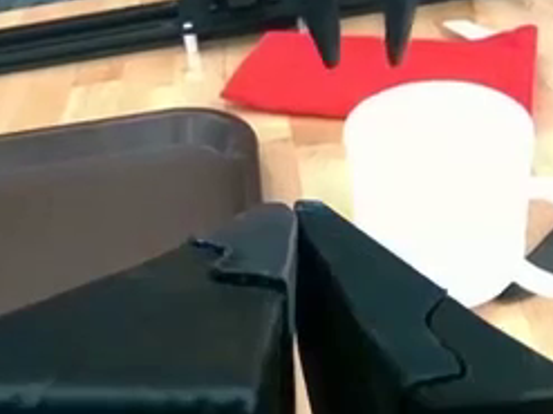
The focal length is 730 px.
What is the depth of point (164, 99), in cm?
61.1
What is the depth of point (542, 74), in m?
0.54
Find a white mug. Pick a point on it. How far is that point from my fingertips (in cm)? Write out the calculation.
Where the fingertips would meet: at (270, 238), depth ≈ 11.0 cm
White mug: at (437, 137), depth ≈ 34.6 cm
Forward = object depth − fingertip depth = 34.6 − 11.0 = 23.6 cm
Right of the fingertips ≈ 10.2 cm
Down from the fingertips ≈ -0.7 cm
Total distance = √(forward² + right² + down²) = √(23.6² + 10.2² + (-0.7)²) = 25.7 cm
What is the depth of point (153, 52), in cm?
69.8
